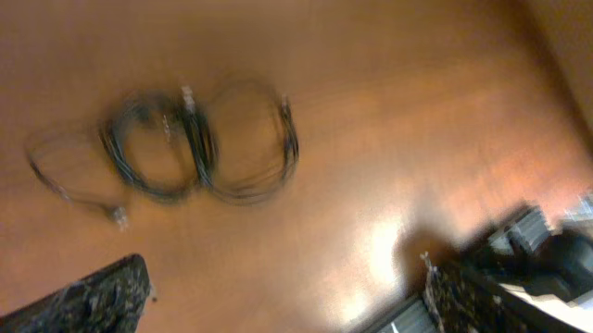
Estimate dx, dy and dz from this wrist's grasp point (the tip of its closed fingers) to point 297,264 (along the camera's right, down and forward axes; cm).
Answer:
(0.2, 9.4, 30.1)

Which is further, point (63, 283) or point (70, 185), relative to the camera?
point (70, 185)

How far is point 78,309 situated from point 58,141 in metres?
0.348

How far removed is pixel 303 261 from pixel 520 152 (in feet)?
1.794

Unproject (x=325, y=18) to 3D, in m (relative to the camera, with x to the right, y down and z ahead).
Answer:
(0.050, -0.258, 0.521)

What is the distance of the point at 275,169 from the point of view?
41.8 centimetres

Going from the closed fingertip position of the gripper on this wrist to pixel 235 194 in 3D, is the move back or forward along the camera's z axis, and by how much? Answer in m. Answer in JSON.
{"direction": "forward", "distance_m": 0.293}

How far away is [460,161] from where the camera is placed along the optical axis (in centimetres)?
55.9

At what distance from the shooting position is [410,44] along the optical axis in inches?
23.11

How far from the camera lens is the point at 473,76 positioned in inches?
25.16

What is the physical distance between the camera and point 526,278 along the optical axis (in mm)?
419

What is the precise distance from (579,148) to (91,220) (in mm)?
1004

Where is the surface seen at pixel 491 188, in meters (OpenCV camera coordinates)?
(0.374, 0.041, 0.574)

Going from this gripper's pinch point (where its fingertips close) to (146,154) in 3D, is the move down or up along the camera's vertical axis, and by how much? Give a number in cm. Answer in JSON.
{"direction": "up", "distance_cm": 4.8}

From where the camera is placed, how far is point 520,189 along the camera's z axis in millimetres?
606

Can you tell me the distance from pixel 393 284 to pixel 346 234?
0.344 feet

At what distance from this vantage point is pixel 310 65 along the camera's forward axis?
484mm

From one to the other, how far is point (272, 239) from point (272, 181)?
76mm

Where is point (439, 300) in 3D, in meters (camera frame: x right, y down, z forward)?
(0.045, 0.042, 0.094)

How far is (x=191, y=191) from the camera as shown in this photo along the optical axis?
369 millimetres

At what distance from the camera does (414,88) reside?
0.560 m

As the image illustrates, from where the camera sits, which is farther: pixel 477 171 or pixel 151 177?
pixel 477 171

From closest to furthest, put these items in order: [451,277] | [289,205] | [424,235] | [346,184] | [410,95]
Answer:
1. [451,277]
2. [289,205]
3. [346,184]
4. [424,235]
5. [410,95]

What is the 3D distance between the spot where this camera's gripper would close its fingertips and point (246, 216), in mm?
300

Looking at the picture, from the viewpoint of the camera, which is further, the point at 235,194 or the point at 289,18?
the point at 289,18

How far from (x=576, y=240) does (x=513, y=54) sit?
52.0 centimetres

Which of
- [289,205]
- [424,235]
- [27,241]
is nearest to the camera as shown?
[27,241]
